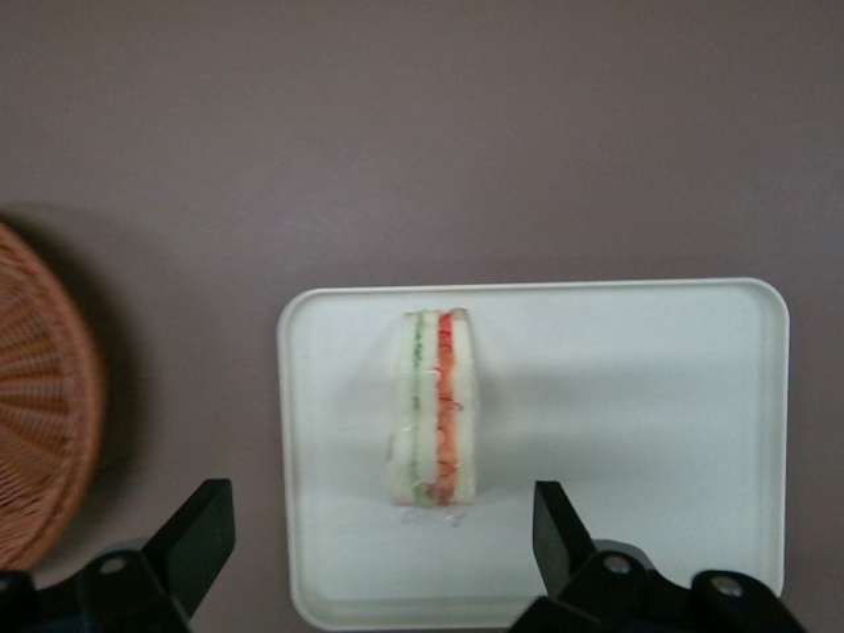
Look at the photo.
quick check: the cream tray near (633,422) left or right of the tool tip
right
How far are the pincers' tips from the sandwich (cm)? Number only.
16.1
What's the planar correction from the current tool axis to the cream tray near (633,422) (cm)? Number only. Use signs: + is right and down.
[17.4, 6.2]
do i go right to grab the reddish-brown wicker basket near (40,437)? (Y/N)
N
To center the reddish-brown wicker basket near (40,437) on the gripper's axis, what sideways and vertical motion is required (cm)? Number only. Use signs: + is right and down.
[-27.7, 6.9]
